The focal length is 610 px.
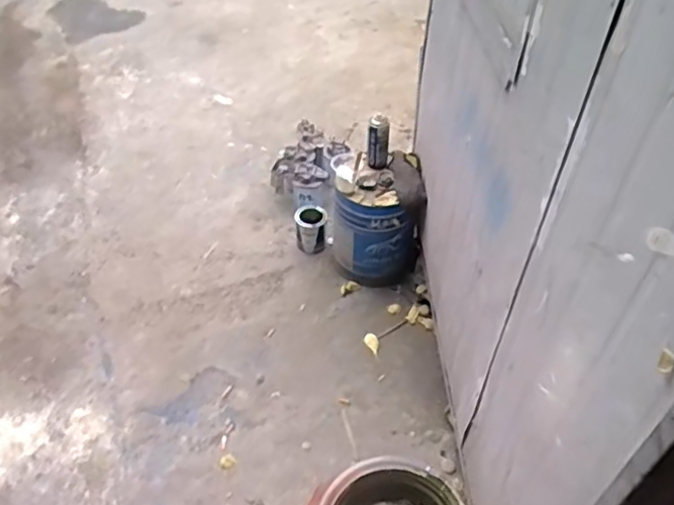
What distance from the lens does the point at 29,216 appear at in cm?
224.2

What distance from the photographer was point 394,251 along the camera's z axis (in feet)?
6.53

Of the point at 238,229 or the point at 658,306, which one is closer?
the point at 658,306

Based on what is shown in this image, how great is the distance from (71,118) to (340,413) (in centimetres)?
176.8

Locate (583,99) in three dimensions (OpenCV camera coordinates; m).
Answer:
(0.318, -0.197, 0.785)

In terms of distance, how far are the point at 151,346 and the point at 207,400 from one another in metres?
0.27

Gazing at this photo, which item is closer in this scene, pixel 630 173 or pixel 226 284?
pixel 630 173

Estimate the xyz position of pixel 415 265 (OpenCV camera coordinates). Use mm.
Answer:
(260, 42, 2017)

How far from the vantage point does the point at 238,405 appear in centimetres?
176.6

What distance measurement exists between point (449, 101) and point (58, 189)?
157.1 centimetres

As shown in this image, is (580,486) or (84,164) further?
(84,164)

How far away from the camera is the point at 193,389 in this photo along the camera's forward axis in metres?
1.79

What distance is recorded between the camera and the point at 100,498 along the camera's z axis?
1.54m

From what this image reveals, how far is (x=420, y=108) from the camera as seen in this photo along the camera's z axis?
74.52 inches

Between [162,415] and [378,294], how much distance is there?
783 mm

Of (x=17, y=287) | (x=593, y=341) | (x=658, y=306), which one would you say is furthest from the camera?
(x=17, y=287)

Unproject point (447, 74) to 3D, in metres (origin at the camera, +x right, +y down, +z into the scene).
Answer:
(0.278, -0.449, 1.540)

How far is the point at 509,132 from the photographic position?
1067mm

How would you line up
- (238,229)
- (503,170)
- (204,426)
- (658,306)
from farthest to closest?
(238,229) > (204,426) > (503,170) > (658,306)

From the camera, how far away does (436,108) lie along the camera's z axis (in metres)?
1.70

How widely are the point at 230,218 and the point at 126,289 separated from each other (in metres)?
0.46

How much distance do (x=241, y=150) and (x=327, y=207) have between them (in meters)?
0.57

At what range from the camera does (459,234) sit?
57.84 inches
